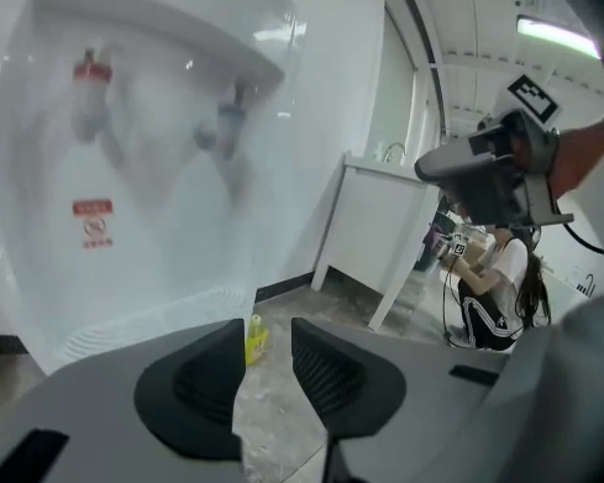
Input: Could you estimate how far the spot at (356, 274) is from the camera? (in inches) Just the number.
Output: 40.1
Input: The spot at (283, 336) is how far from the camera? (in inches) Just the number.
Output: 29.6
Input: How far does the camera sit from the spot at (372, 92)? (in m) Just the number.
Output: 0.854
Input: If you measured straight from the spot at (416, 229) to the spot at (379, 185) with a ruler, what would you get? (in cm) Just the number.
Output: 25.8
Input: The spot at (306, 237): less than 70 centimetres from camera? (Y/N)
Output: N
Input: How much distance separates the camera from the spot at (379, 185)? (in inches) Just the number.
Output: 33.4
